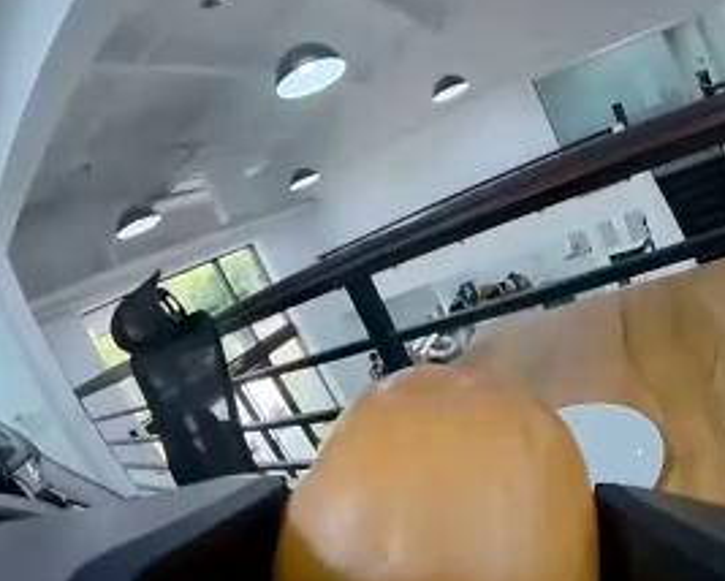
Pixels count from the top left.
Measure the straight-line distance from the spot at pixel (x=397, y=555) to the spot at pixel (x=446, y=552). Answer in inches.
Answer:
0.3 inches
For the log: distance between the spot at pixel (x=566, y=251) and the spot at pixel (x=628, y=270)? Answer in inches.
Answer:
226.9 inches
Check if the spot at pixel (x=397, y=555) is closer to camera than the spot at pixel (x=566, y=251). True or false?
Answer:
True
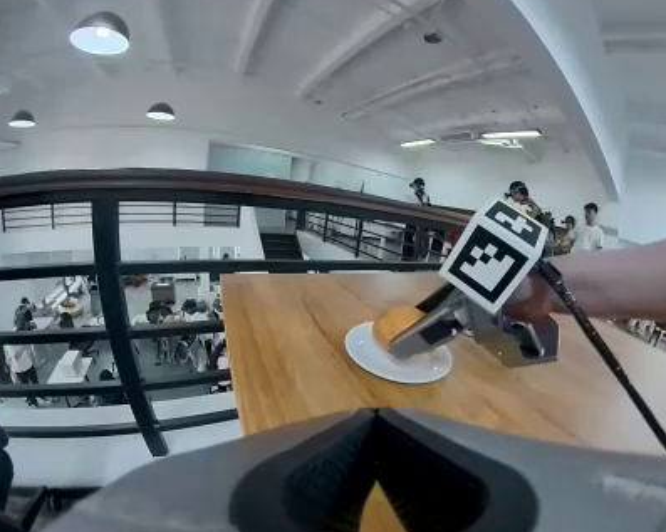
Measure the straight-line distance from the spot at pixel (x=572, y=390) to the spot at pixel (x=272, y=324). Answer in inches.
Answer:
19.7 inches
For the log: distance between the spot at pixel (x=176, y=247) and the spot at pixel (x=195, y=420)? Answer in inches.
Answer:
221.4 inches
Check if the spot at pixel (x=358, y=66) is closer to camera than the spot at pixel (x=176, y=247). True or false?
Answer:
True
